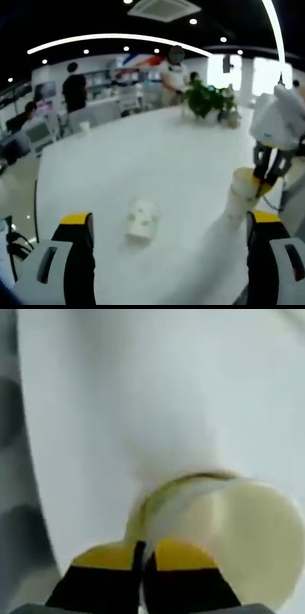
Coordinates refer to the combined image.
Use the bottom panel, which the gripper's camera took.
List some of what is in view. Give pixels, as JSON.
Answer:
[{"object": "top cup", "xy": [239, 539]}]

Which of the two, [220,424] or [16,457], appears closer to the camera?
[220,424]

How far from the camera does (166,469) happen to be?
0.228 meters

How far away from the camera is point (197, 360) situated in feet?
0.726

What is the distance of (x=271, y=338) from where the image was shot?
21.8 centimetres

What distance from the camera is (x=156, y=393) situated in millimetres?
224

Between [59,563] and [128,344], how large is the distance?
20.8cm

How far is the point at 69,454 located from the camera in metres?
0.229

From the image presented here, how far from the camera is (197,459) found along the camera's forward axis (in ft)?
0.746

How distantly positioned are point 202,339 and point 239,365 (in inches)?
1.54

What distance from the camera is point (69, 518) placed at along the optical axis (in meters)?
0.233

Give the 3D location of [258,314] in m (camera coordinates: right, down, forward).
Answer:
(0.101, -0.132, 0.216)

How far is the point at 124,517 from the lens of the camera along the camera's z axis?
232 mm

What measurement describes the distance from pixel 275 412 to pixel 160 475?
114mm

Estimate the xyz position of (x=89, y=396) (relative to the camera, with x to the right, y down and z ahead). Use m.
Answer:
(-0.053, -0.054, 0.225)

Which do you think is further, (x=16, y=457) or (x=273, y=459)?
(x=16, y=457)

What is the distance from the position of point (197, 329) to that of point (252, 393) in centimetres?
7.3
